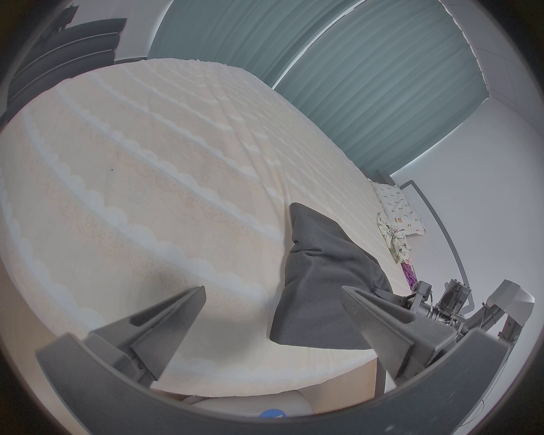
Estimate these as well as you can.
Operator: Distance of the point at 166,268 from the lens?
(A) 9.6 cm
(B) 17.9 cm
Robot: (A) 9.6 cm
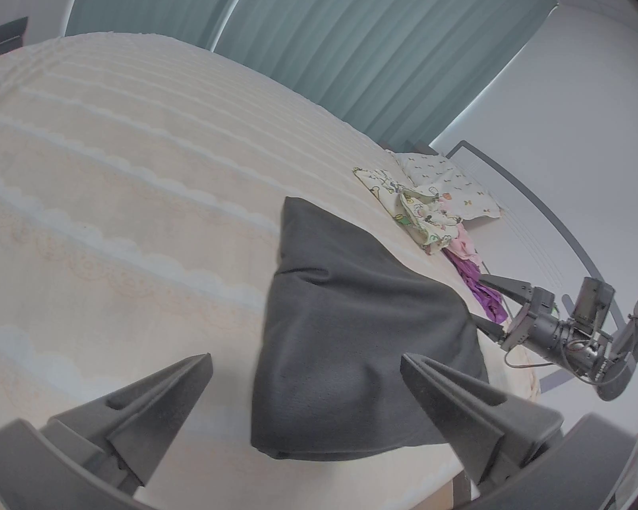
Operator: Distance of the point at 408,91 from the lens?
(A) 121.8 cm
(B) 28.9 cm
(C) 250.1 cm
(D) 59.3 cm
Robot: (A) 121.8 cm
